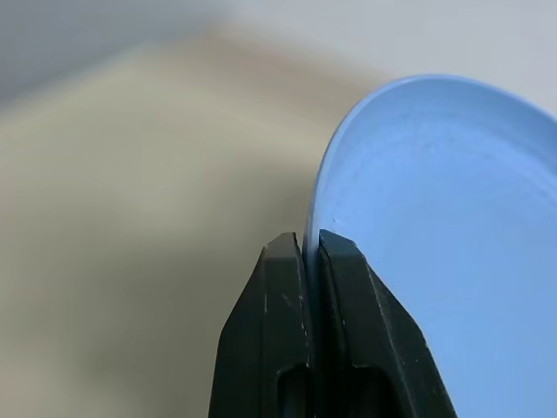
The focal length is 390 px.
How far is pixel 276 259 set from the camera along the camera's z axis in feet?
0.259

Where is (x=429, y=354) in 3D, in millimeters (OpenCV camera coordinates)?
(25, 24, 64)

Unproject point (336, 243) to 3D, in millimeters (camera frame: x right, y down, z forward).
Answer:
(12, 7, 84)

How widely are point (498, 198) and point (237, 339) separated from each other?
0.148 metres

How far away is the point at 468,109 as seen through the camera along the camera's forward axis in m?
0.167

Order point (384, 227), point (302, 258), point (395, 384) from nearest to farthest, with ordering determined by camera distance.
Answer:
point (395, 384) → point (302, 258) → point (384, 227)

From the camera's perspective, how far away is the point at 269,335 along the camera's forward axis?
0.064 meters

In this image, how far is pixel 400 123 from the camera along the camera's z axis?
14.8 cm

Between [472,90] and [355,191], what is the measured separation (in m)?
0.081

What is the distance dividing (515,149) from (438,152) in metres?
0.048

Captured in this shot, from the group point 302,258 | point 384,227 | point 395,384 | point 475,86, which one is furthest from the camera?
point 475,86

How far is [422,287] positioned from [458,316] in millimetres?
16

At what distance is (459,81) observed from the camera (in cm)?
16.0

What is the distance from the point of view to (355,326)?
65 mm

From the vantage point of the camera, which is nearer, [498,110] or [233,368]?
[233,368]

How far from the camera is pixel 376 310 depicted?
0.068 metres

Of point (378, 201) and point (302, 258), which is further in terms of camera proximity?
point (378, 201)

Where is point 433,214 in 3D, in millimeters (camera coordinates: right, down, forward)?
(57, 2, 145)

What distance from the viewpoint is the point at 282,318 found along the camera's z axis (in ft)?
0.217

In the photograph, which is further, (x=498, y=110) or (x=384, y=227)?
(x=498, y=110)

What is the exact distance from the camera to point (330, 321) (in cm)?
7.0

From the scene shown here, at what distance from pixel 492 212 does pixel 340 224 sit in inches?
3.32

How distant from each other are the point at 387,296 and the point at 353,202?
5.7 centimetres
